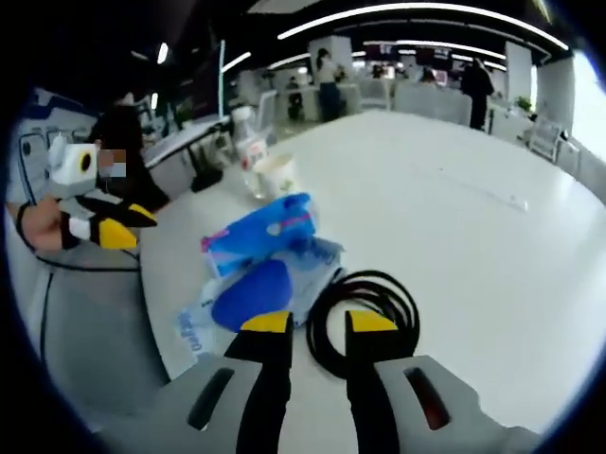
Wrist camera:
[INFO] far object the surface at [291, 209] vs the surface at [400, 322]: The surface at [291, 209].
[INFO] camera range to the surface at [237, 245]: 21.3 centimeters.
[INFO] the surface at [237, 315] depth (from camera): 18.7 centimeters.
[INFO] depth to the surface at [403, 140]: 52.3 centimeters.
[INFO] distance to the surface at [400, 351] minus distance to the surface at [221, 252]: -14.6 centimeters.
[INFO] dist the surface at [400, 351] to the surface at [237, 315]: 17.9 centimeters.
